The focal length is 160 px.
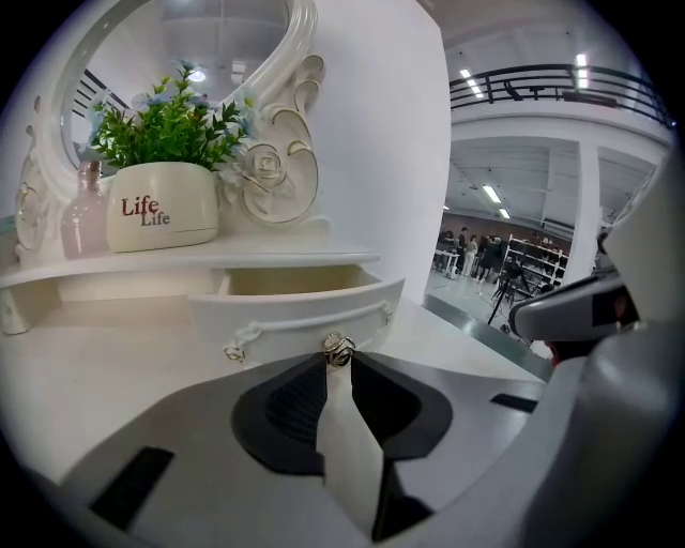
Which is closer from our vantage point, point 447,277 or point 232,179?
point 232,179

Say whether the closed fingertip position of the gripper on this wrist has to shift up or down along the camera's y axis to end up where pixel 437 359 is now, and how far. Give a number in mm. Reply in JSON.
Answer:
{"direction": "down", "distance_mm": 39}

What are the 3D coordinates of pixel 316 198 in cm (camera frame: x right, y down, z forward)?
(-4.0, -12.3, 24.4)

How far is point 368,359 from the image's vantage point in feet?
0.303

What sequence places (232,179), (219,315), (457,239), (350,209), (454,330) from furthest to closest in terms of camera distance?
(457,239) > (350,209) > (454,330) > (232,179) > (219,315)

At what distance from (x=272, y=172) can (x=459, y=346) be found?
0.335 m

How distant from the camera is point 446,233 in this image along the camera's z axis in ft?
13.851

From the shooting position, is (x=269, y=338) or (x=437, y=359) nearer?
(x=269, y=338)

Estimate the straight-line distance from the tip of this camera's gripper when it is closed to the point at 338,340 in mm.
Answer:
11

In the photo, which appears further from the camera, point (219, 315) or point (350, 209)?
point (350, 209)

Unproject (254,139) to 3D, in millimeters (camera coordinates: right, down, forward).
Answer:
(-118, -185, 166)

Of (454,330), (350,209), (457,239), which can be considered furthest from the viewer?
(457,239)

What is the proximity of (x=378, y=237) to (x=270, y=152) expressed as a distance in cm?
29.1

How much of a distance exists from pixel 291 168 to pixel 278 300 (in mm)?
211

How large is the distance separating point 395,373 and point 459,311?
2.943m

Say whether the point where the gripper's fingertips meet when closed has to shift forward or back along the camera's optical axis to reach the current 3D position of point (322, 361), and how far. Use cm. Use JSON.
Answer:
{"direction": "back", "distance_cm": 1.8}

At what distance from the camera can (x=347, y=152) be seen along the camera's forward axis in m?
0.275

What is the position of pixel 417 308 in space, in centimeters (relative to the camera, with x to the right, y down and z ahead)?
(13.3, 5.9, 26.0)

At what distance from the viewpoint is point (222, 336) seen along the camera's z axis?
8.6cm

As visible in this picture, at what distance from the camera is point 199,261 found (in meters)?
0.099

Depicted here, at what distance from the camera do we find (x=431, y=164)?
15.69 inches

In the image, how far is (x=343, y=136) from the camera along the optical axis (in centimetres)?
25.8

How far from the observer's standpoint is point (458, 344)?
0.174 metres

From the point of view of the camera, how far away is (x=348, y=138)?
26.4 centimetres

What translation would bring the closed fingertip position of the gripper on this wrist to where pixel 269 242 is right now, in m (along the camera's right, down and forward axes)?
(-0.089, -0.090, 0.062)

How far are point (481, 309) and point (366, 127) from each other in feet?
11.261
